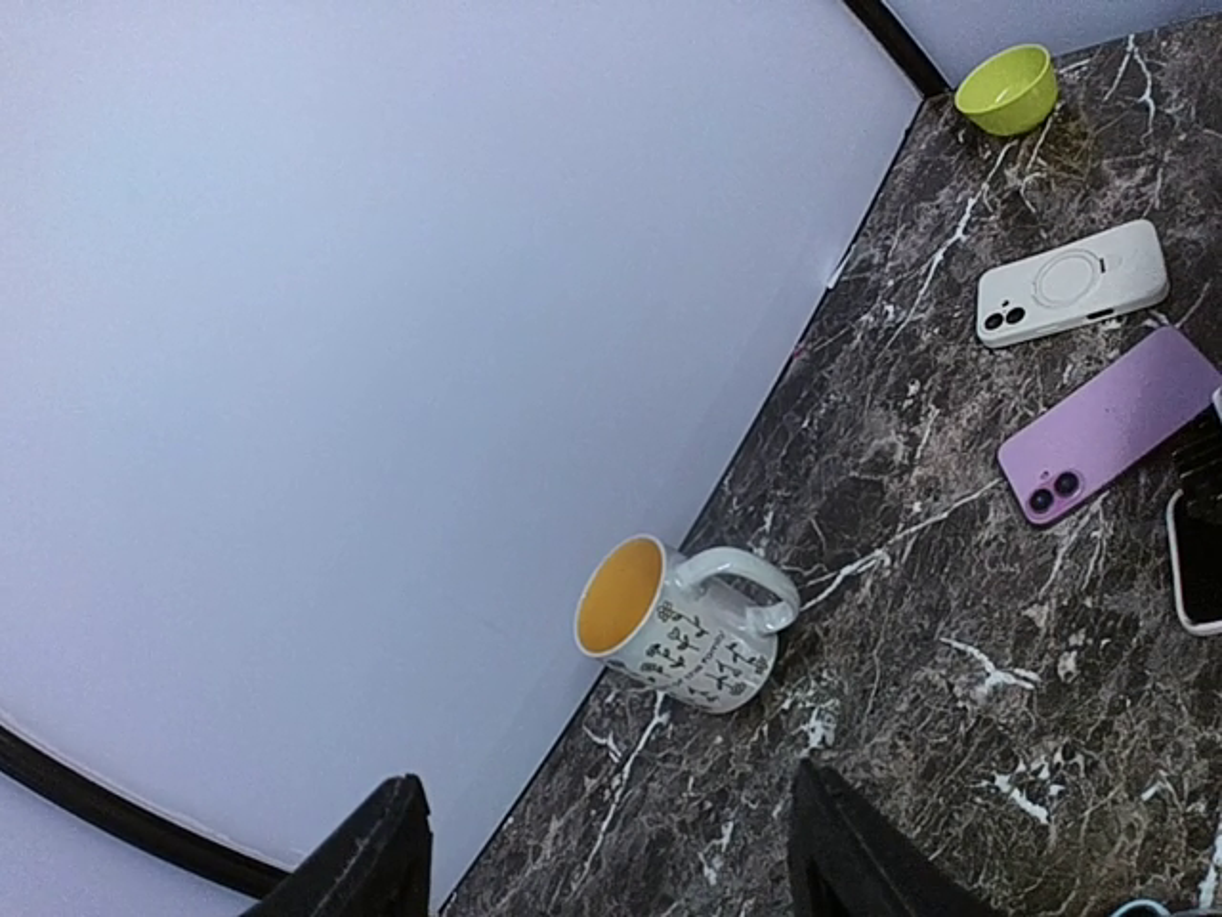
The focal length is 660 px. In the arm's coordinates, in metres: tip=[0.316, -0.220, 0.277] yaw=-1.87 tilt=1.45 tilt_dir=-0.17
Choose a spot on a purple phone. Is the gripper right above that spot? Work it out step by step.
Purple phone: at (1079, 444)
Going straight down, the gripper lands at: (1057, 912)
Offset right in the picture ≈ 0.131 m
Offset up in the picture ≈ 0.214 m
Picture right, in the arm's axes = (cos(yaw), sin(yaw)) = (cos(-1.87), sin(-1.87)) = (-0.295, -0.956)
Picture up, in the arm's axes = (-sin(yaw), cos(yaw)) = (0.956, -0.295)
Move = offset right * picture right + offset up * picture up = 0.131 * (-0.295, -0.956) + 0.214 * (0.956, -0.295) = (0.166, -0.188) m
New position = tip + move = (0.316, -0.220) + (0.166, -0.188) = (0.482, -0.408) m
Distance to move = sqrt(0.166^2 + (-0.188)^2) = 0.251 m
Lined up (within 0.02 m)? 0.251 >= 0.02, so no
